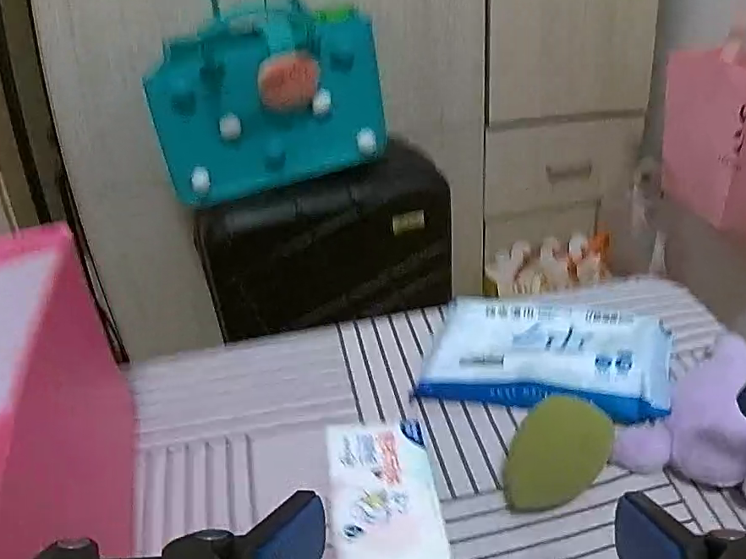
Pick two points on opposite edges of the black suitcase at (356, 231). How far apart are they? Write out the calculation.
Physical size ≈ 34.7 cm
Edges: (201, 259), (449, 216)
Apparent size = √((449 - 201)² + (259 - 216)²) = 252 px
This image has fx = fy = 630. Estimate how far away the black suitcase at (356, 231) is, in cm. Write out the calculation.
Depth = focal length × physical size / apparent size = 630 × 34.7 / 252 = 86.8 cm
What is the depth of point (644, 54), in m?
1.058
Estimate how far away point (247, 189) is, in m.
0.784
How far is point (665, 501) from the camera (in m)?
0.264
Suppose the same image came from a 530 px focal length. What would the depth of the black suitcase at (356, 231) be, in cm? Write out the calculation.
Depth = focal length × physical size / apparent size = 530 × 34.7 / 252 = 73.0 cm
